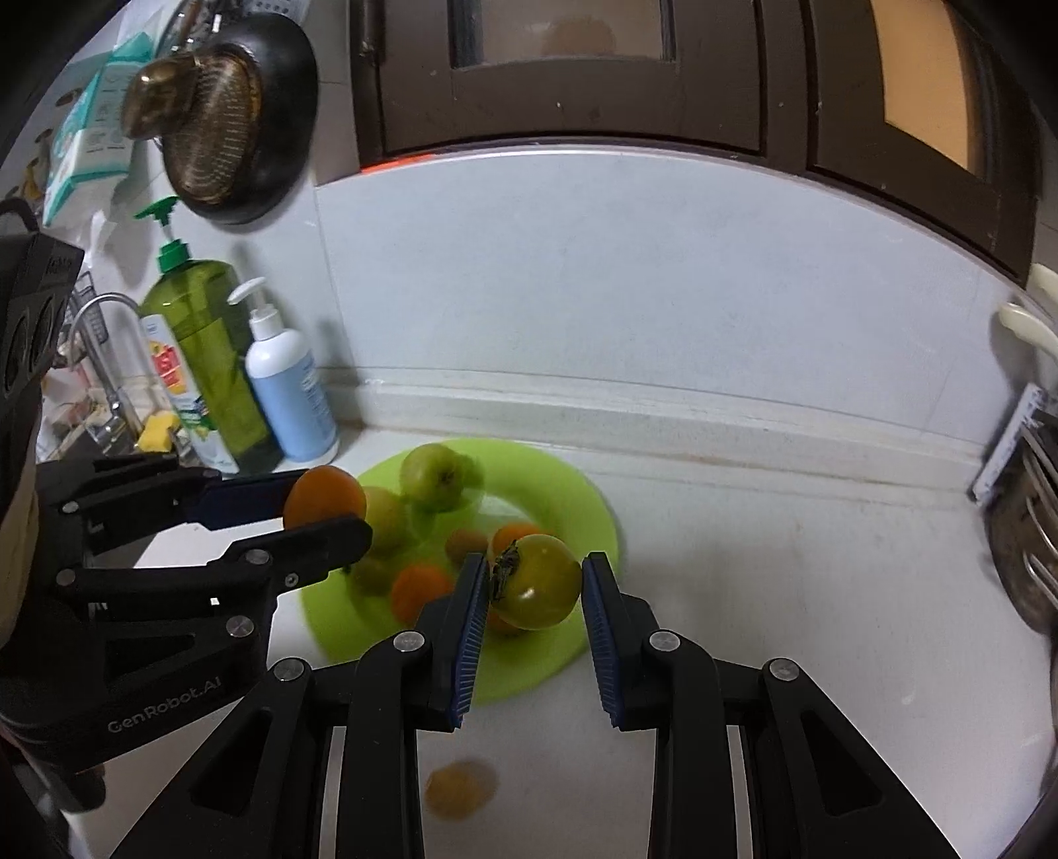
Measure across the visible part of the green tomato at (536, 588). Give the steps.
Physical span ~ 2.9 cm
Edge pixels: (536, 534), (536, 629)
Span in pixels = 629 - 534 = 95 px
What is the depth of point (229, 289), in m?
0.265
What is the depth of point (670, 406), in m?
0.330
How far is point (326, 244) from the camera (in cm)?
29.4
